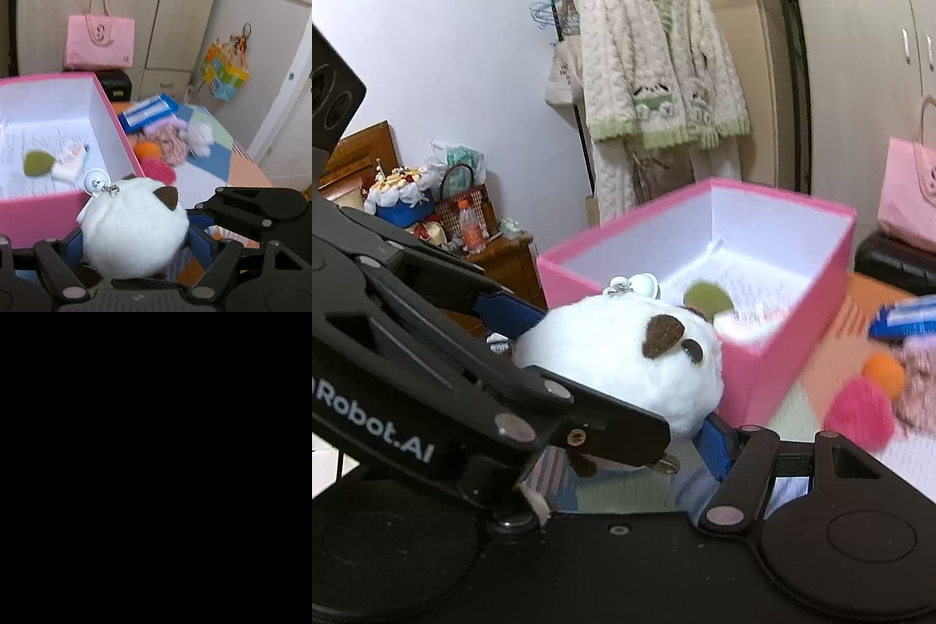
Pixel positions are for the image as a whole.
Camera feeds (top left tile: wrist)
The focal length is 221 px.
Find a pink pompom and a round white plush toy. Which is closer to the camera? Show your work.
Pink pompom: at (160, 170), depth ≈ 35.3 cm
Round white plush toy: at (132, 228), depth ≈ 12.7 cm
Comparison: 12.7 < 35.3
Answer: round white plush toy
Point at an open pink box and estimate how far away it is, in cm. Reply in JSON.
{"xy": [17, 220], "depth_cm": 20.0}
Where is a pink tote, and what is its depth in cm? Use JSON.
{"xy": [101, 43], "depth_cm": 87.1}
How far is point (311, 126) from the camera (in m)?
0.890
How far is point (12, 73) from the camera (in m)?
0.950
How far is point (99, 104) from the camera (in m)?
0.374
